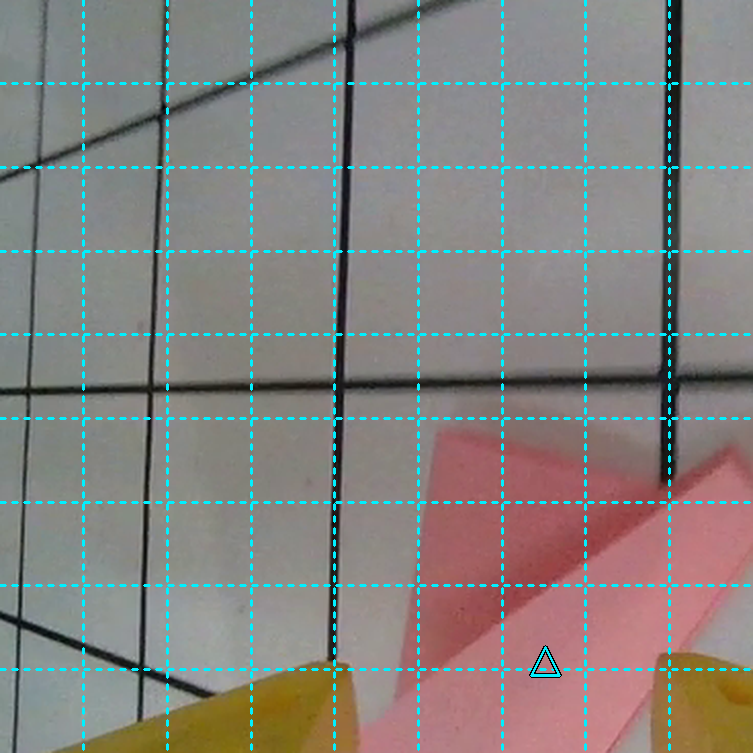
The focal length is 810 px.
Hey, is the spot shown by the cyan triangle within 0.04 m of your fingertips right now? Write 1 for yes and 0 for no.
0
